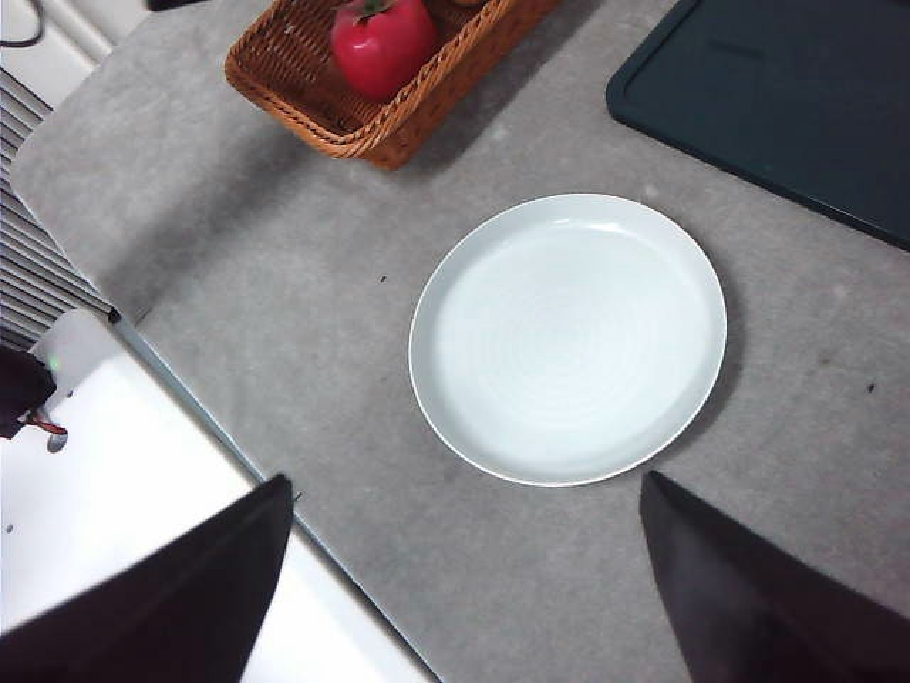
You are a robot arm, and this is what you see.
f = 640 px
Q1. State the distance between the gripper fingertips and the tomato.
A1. roughly 40.6 centimetres

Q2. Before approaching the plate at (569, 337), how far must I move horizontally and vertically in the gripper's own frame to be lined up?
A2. 6.1 centimetres to the right; 6.5 centimetres down

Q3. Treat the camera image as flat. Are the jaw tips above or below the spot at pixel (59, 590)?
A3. above

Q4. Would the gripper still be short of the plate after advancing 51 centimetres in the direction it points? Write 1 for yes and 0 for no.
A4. 0

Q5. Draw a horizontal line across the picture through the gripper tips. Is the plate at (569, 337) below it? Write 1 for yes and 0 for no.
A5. 0

